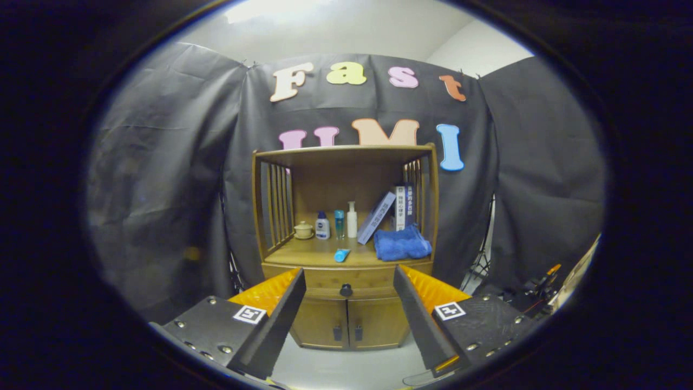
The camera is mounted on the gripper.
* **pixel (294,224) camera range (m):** 0.84
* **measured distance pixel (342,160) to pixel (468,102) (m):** 1.06
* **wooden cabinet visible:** Yes
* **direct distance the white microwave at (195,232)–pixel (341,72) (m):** Not in frame
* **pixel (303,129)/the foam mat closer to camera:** Not in this picture
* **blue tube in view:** Yes
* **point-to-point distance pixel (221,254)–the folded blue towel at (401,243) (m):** 0.85
